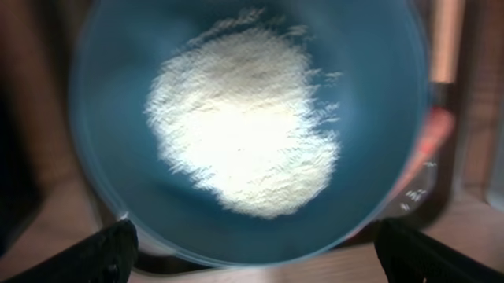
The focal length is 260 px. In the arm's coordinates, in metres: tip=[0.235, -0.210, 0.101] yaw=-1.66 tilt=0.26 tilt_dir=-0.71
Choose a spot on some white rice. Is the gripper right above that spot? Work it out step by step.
White rice: pixel (235, 119)
Going straight down, the gripper lands at: (232, 154)
Gap right in the image ≈ 0.003 m
Gap up in the image ≈ 0.027 m
Image right, in the arm's axes = (cos(yaw), sin(yaw)) = (cos(-1.66), sin(-1.66)) = (-0.089, -0.996)
Image up, in the arm's axes = (-sin(yaw), cos(yaw)) = (0.996, -0.089)
Move = gap right × image right + gap up × image up = 0.003 × (-0.089, -0.996) + 0.027 × (0.996, -0.089) = (0.027, -0.005) m
Goal = tip + move = (0.235, -0.210) + (0.027, -0.005) = (0.262, -0.215) m
Distance to move = √(0.027² + (-0.005)²) = 0.027 m
Lined up (within 0.02 m)? 0.027 ≥ 0.02, so no
